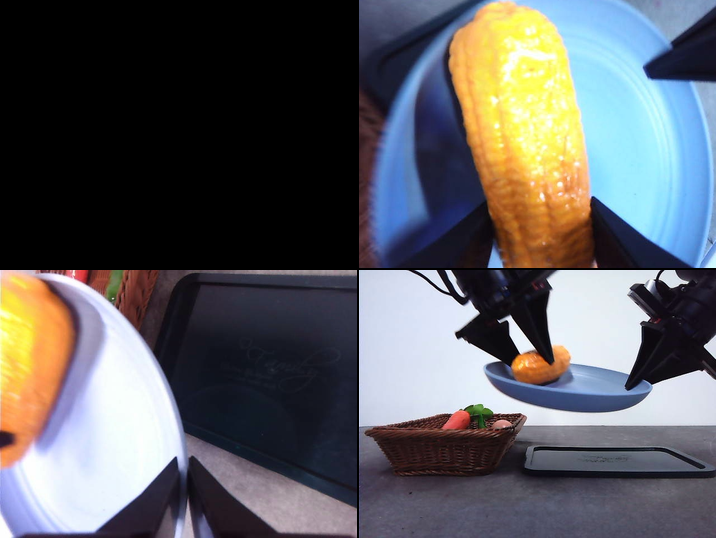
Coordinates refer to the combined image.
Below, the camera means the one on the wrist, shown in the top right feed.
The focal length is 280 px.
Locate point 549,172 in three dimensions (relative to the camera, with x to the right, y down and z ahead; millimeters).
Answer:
(4, 13, 91)

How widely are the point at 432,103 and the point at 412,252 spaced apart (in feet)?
0.211

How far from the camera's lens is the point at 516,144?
88mm

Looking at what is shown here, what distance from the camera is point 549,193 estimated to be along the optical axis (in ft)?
0.298

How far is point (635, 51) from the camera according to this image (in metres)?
0.187

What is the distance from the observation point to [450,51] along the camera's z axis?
99 millimetres

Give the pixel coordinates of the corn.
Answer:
(526,150)

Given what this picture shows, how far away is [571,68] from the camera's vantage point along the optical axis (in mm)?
178

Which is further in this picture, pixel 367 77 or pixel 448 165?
pixel 367 77

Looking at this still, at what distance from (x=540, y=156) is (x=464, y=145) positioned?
66 millimetres

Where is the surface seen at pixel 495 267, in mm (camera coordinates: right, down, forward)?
(-19, 61, 126)

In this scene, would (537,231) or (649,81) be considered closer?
(537,231)

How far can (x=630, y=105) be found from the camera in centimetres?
19.7

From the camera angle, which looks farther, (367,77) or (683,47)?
(367,77)

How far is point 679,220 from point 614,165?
74 mm

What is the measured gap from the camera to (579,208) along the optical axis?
3.81 inches

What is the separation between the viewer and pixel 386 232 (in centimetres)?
11.4

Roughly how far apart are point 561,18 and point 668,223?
6.61 inches
